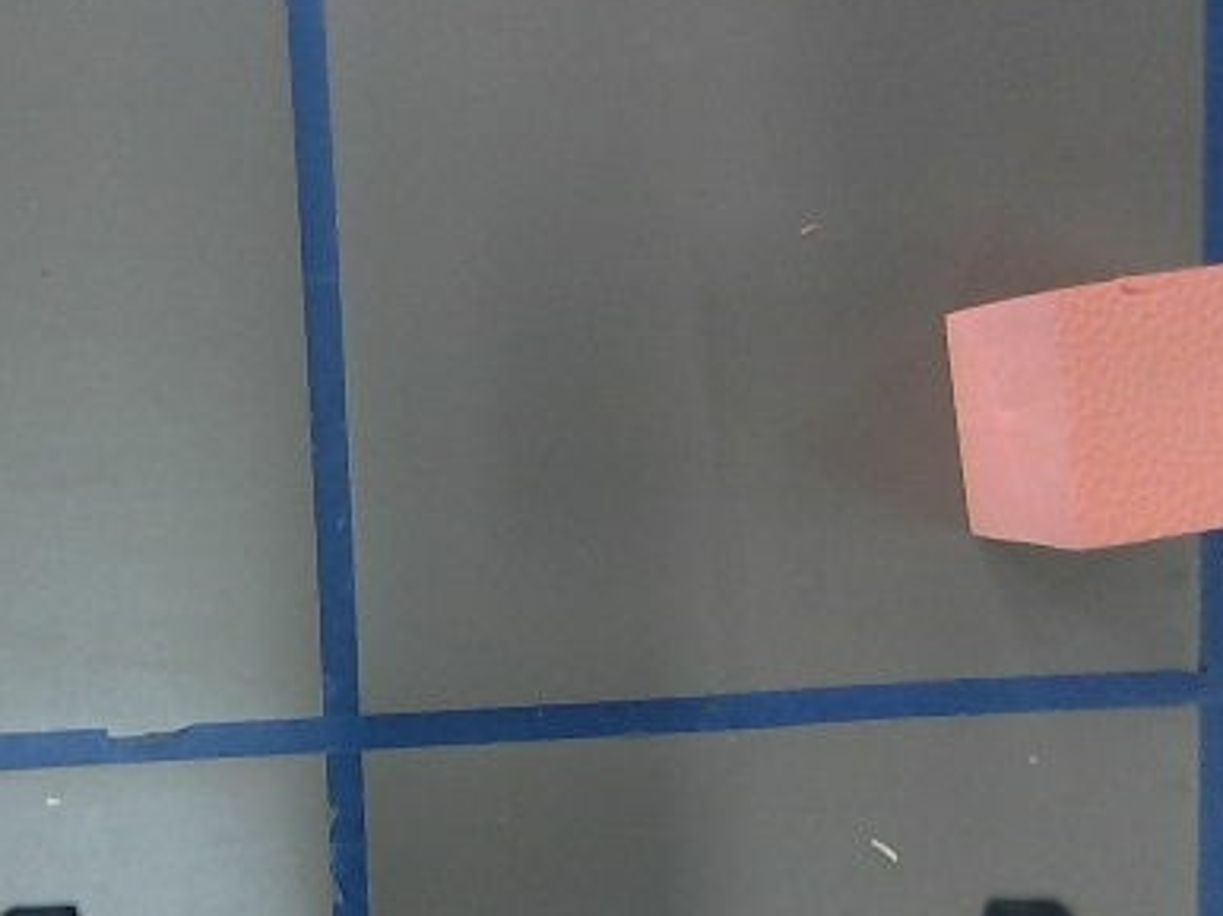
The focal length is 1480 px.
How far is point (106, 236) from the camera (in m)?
0.390
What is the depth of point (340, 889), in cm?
40.8
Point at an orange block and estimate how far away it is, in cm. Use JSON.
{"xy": [1132, 407], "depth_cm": 33.8}
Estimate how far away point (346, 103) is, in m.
0.389
